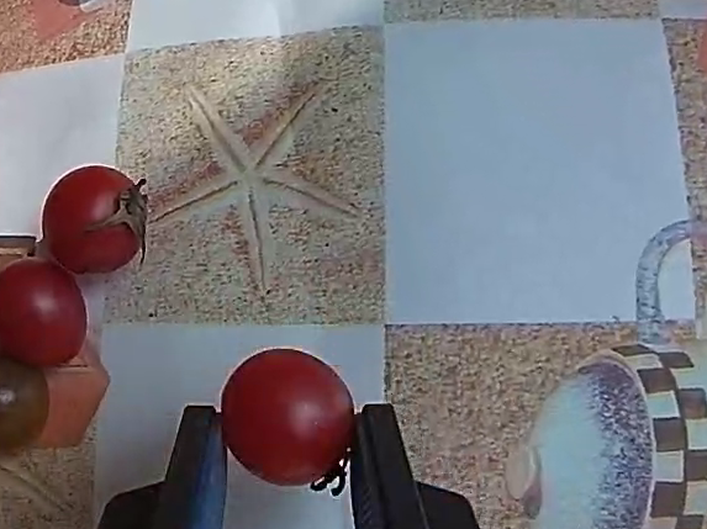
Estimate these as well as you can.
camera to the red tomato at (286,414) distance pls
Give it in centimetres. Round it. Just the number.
12
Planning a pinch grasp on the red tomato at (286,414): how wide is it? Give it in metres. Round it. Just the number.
0.02
